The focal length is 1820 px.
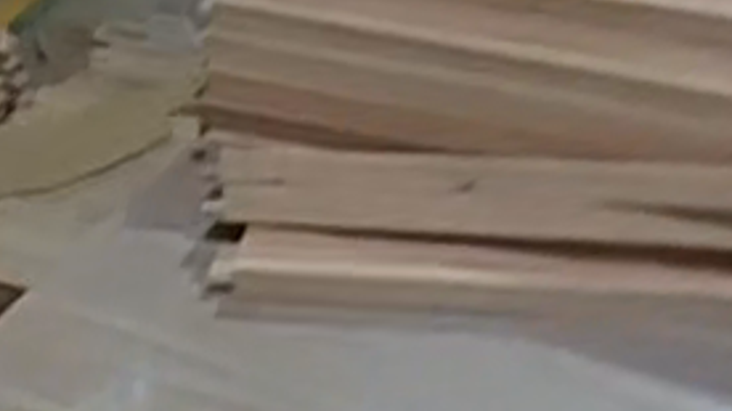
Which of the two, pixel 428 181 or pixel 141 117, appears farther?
pixel 141 117

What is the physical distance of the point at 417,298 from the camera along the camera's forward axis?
117.0 centimetres

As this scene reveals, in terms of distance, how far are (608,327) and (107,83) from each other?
1278 mm

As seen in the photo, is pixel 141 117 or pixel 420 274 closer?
pixel 420 274

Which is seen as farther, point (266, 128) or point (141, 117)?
point (141, 117)

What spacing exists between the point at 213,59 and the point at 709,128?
0.363 metres

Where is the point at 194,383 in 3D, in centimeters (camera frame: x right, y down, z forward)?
(-10.5, 10.9, 111.7)

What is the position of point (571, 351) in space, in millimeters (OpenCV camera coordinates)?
(123, 88, 1113)

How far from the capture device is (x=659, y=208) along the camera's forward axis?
114.7cm

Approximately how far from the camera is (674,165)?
115.4cm

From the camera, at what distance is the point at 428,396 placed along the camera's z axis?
1097 mm

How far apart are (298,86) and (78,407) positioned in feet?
0.970

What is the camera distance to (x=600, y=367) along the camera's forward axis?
43.38 inches

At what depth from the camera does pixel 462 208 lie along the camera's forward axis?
3.911ft

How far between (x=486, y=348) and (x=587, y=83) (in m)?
0.197

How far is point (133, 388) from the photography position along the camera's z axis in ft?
3.666

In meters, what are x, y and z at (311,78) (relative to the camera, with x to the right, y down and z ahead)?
(-0.038, -0.088, 1.268)

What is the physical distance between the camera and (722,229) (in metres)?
1.137

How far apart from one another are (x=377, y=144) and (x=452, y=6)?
0.358 ft

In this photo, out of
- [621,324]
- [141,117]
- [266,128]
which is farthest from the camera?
[141,117]

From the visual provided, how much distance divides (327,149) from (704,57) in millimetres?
263

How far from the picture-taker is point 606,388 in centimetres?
108.4

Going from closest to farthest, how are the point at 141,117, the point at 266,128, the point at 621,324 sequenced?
the point at 621,324, the point at 266,128, the point at 141,117
